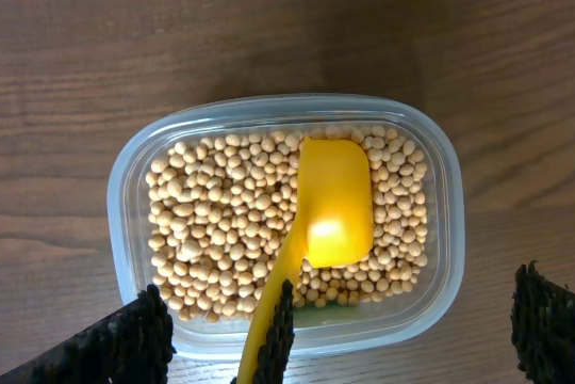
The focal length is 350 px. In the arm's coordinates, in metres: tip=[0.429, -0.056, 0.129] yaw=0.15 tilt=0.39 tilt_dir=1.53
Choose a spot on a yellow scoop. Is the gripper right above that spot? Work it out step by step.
Yellow scoop: at (330, 233)
Spot straight below the gripper: (321, 260)
Offset right in the image ≈ 0.004 m
Offset up in the image ≈ 0.013 m
Image right, in the arm's axes = (cos(yaw), sin(yaw)) = (cos(0.15), sin(0.15)) = (0.989, 0.149)
Image up, in the arm's axes = (-sin(yaw), cos(yaw)) = (-0.149, 0.989)
Move = offset right × image right + offset up × image up = 0.004 × (0.989, 0.149) + 0.013 × (-0.149, 0.989) = (0.002, 0.013) m
New position = tip + move = (0.429, -0.056) + (0.002, 0.013) = (0.431, -0.043) m
Length of the move = √(0.002² + 0.013²) = 0.013 m
Lined up (within 0.02 m)? 0.013 < 0.02, so yes
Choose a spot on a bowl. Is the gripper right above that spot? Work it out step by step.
Bowl: at (338, 330)
Spot straight below the gripper: (321, 260)
Offset right in the image ≈ 0.008 m
Offset up in the image ≈ -0.038 m
Image right, in the arm's axes = (cos(yaw), sin(yaw)) = (cos(0.15), sin(0.15)) = (0.989, 0.149)
Image up, in the arm's axes = (-sin(yaw), cos(yaw)) = (-0.149, 0.989)
Move = offset right × image right + offset up × image up = 0.008 × (0.989, 0.149) + (-0.038) × (-0.149, 0.989) = (0.014, -0.036) m
New position = tip + move = (0.429, -0.056) + (0.014, -0.036) = (0.443, -0.092) m
Length of the move = √(0.014² + (-0.036)²) = 0.039 m
Lined up (within 0.02 m)? 0.039 ≥ 0.02, so no
